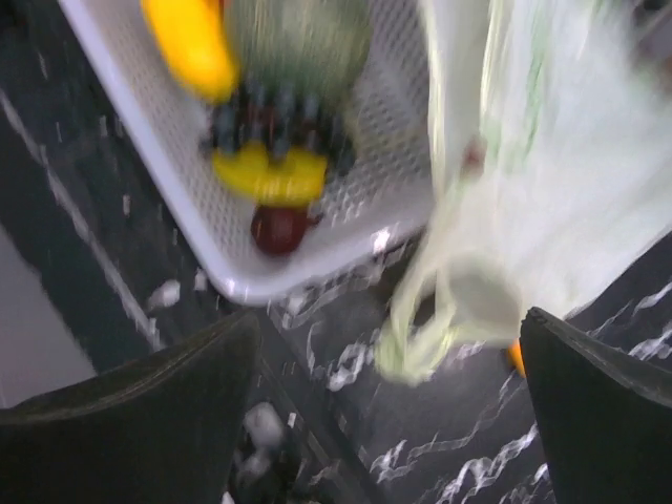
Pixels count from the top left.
Input: If the photo were rotated 90 degrees clockwise, which would be further right: the green melon or the red fruit at (278, 226)?
Output: The green melon.
Input: Printing this photo line by line beginning at the top, would the red fruit at (278, 226) start printing later than the green melon?
Output: Yes.
